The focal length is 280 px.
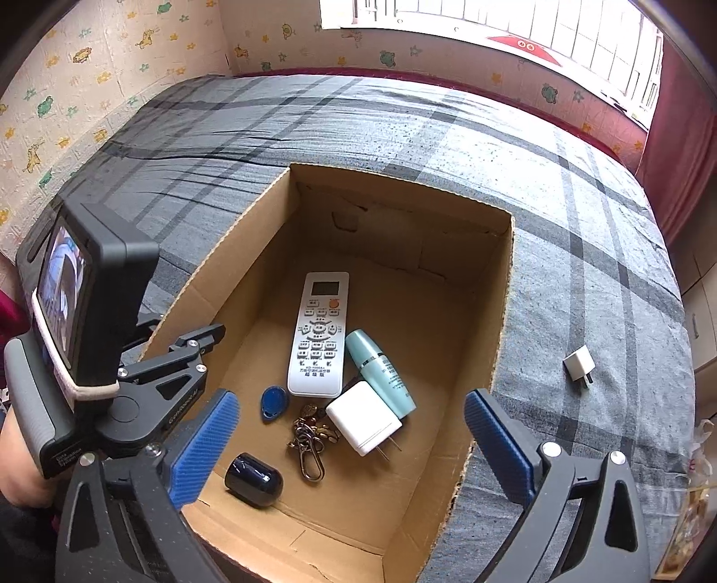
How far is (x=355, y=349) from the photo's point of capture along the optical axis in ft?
0.790

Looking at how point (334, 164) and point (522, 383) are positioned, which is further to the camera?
point (334, 164)

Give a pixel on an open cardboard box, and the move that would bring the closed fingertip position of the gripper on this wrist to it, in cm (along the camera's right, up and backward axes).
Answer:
[504, 314], offset (8.9, 3.5, -1.8)

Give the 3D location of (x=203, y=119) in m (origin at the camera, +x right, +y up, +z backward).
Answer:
(-0.481, 0.614, -0.625)

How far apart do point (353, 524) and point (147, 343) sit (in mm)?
217

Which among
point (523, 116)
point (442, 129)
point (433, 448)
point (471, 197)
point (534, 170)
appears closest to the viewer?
point (433, 448)

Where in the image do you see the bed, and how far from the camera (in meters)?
(403, 121), 0.498 meters

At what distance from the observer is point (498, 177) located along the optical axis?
395mm

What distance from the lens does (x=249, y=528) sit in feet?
0.445

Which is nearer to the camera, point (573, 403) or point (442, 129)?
point (573, 403)

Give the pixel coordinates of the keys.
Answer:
[309, 442]

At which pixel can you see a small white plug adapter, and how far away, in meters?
(579,364), 0.221 meters

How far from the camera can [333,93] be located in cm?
59.3

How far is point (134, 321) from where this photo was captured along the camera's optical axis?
0.299 ft

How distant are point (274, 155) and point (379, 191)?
0.349 m

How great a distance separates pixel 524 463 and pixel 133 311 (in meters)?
0.151

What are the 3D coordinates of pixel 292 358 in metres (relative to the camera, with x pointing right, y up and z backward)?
(-0.054, -0.041, -0.238)

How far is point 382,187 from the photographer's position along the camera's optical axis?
8.95 inches

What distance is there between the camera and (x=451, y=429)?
0.179m

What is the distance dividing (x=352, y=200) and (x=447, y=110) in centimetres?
52.6

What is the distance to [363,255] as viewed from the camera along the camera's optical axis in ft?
1.021
